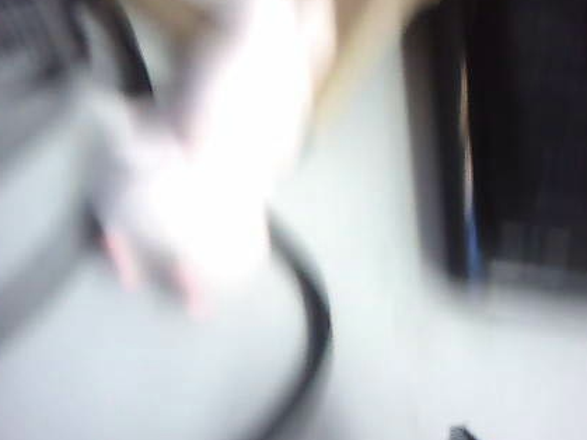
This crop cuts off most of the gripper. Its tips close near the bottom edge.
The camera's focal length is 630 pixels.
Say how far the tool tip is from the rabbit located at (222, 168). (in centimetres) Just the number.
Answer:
5.5
